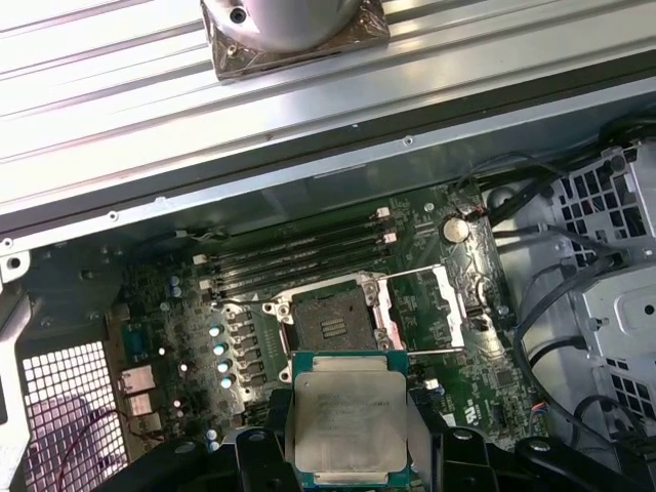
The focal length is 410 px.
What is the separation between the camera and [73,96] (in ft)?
1.163

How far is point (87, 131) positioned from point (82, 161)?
2.7 cm

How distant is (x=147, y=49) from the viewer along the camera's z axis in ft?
1.185

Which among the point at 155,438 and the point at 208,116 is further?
the point at 208,116

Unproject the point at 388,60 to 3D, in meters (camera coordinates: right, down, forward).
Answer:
(0.056, -0.168, 0.357)

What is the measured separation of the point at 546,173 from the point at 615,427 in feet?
0.706

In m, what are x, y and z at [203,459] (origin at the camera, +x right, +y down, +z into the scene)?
(-0.031, 0.052, 0.101)

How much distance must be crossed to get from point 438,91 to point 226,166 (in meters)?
0.237

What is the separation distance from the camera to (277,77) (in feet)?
1.185

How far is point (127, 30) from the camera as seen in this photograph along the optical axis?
1.188ft

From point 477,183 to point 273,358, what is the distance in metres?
0.216

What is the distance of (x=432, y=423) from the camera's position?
12.4 centimetres

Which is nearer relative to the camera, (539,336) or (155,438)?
(155,438)

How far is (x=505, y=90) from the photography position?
0.603 feet

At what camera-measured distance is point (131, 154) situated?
1.152 feet

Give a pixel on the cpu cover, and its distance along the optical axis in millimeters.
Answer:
(436, 303), 324 millimeters

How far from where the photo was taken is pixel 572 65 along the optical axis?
337 mm

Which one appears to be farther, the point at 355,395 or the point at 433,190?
the point at 433,190
